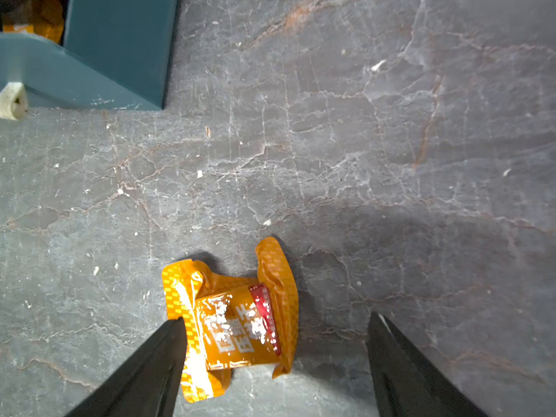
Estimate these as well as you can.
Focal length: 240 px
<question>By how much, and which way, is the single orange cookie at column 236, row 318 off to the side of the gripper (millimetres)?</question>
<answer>Something like 18 millimetres to the left.</answer>
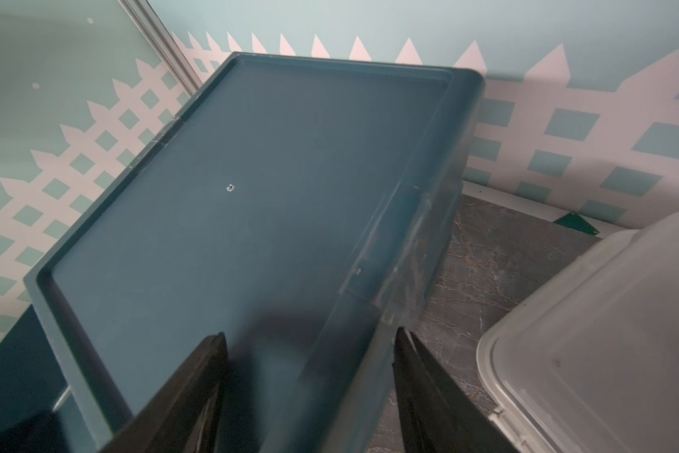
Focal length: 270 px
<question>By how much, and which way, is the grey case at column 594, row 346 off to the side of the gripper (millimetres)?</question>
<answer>Something like 143 millimetres to the right.</answer>
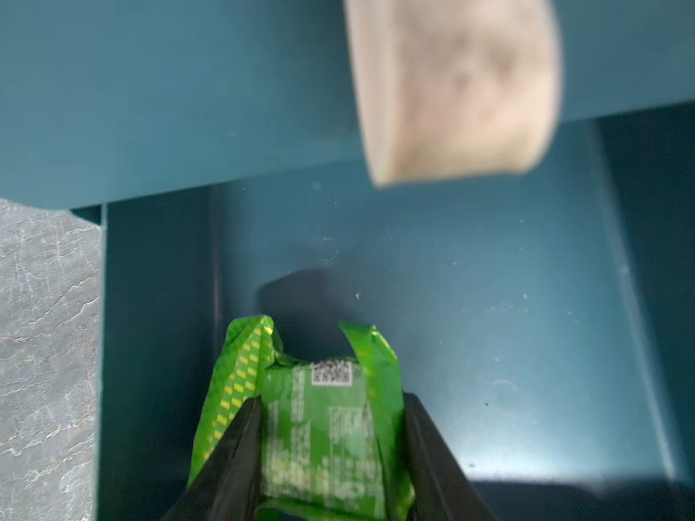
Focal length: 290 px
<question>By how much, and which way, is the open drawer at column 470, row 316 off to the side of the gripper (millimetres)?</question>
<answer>Something like 61 millimetres to the right.</answer>
